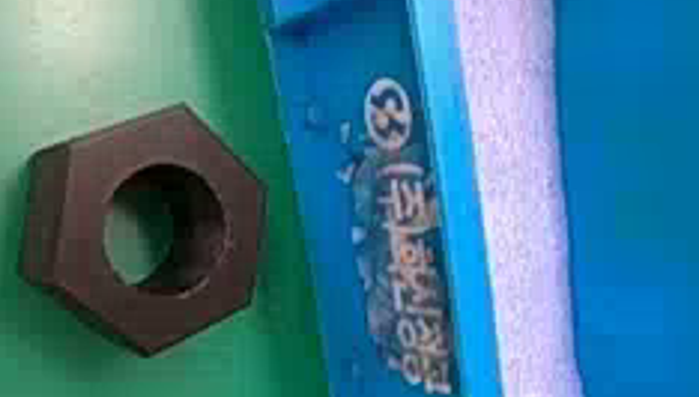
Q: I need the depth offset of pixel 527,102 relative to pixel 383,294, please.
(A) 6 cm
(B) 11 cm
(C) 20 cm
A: B
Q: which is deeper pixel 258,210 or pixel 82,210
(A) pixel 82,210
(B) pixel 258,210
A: B
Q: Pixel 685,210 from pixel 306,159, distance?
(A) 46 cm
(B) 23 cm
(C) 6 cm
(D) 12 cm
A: B
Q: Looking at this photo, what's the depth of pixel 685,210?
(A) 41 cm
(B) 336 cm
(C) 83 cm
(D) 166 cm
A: A
